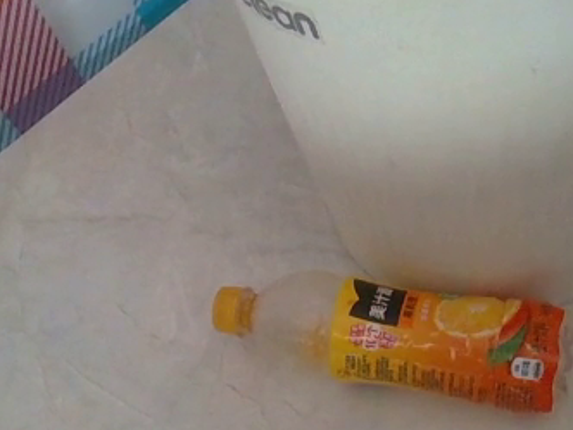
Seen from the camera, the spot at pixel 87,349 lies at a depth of 47.3 centimeters.
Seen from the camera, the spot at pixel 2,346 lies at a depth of 49.3 centimeters.
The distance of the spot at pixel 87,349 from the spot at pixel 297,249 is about 16.6 centimeters.
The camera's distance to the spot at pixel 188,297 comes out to 47.8 centimeters.
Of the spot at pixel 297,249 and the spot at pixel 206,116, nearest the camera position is the spot at pixel 297,249.
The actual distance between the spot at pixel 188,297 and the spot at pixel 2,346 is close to 14.8 centimeters.
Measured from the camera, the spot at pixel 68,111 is 63.1 centimeters away.
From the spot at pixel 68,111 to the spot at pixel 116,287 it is 21.3 centimeters.
